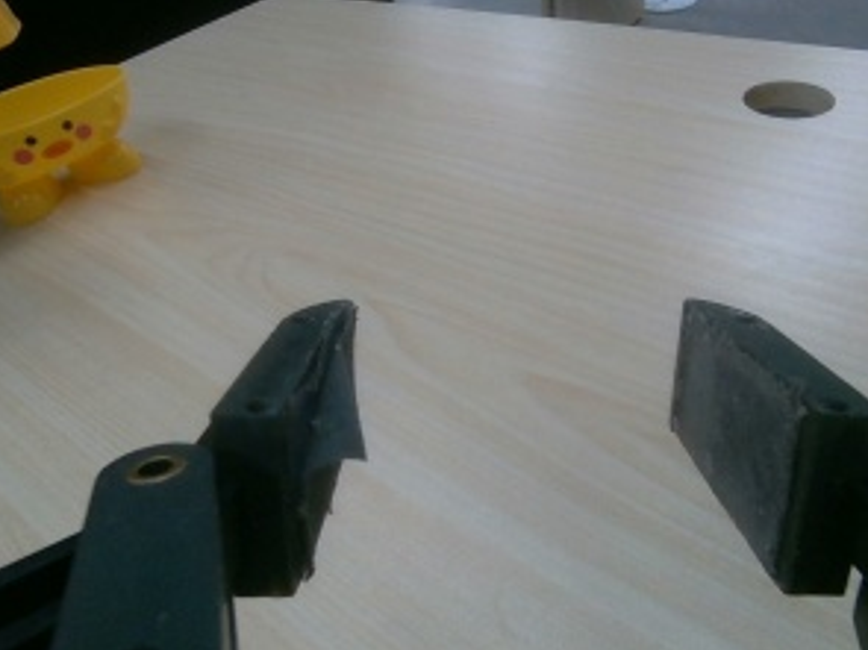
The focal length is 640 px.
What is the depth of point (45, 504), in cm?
23.3
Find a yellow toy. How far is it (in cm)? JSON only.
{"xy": [27, 142], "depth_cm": 35.9}
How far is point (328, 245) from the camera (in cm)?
32.8
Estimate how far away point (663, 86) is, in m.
0.406
